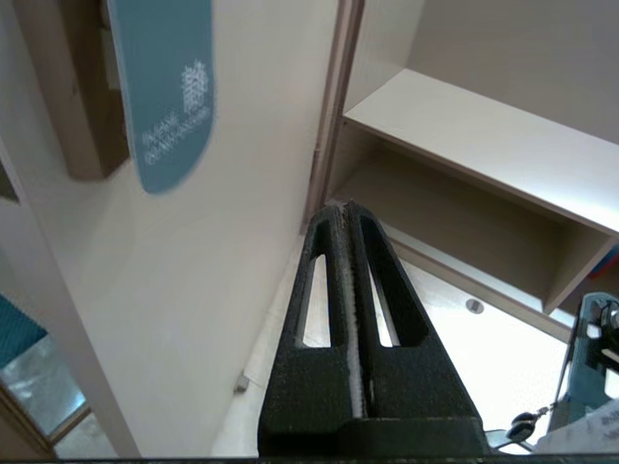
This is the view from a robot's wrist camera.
What depth does the camera see the spot at pixel <587, 322> at? (in centimeters) Number only.
62.0
dist the sign located at <167, 96> to the spot at pixel <538, 131>? (in centimeters) Number only.
124.6
